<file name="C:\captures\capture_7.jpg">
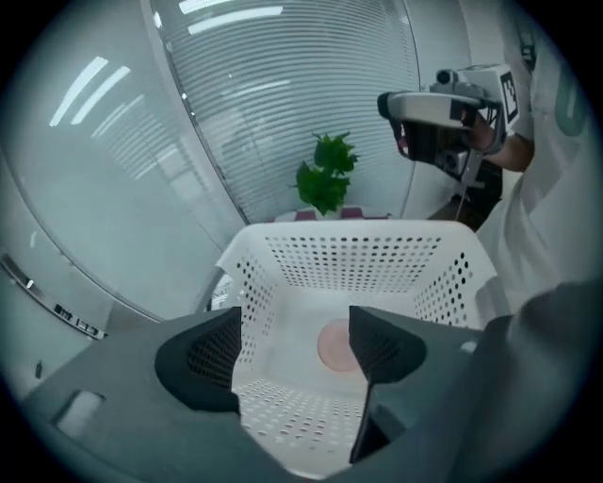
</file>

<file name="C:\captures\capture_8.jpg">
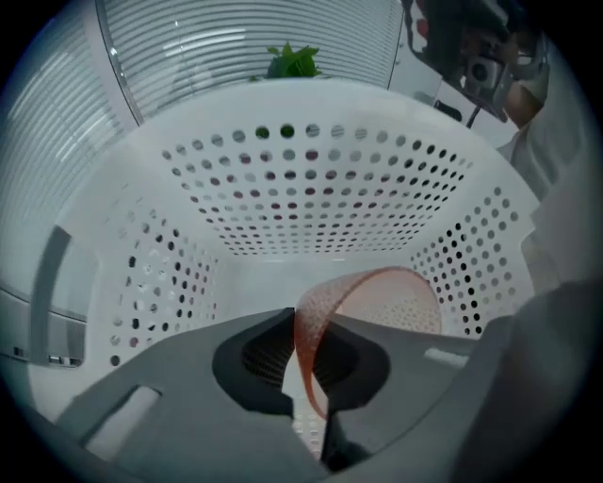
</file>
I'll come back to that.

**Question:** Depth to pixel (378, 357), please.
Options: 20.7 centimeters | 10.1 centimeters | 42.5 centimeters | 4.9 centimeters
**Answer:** 4.9 centimeters

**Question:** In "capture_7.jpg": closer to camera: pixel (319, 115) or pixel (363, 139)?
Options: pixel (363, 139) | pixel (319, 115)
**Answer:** pixel (319, 115)

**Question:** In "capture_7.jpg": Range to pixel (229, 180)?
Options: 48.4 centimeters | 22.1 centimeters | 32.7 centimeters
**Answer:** 48.4 centimeters

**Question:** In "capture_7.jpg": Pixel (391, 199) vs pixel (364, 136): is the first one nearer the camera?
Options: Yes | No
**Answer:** No

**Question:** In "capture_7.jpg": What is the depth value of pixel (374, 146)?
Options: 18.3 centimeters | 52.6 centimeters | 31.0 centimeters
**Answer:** 52.6 centimeters

